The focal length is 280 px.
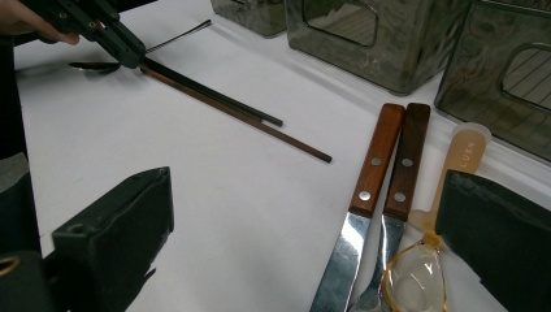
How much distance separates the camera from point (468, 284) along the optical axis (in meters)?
0.126

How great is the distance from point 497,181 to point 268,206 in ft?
0.441

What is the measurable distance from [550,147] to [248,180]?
178 millimetres

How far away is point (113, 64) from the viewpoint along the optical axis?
0.332 m

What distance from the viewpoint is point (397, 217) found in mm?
150

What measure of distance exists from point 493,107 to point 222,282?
7.47 inches

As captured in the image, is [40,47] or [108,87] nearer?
[108,87]

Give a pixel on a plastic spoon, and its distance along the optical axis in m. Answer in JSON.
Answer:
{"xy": [465, 155], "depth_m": 0.159}

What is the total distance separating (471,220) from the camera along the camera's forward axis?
0.246ft

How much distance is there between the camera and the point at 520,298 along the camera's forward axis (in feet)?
0.212

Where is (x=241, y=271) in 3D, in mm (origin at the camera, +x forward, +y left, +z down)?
(147, 18, 60)

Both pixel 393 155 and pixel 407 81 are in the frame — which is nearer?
pixel 393 155

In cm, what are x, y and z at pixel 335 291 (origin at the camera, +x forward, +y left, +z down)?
(13.0, -2.8, 6.3)

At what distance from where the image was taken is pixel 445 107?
200mm

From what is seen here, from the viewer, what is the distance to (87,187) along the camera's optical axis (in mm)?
205

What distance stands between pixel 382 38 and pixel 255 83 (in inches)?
4.59

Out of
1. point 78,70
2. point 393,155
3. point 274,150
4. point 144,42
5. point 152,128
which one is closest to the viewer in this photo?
point 393,155

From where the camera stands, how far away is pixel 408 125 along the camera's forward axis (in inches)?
7.36
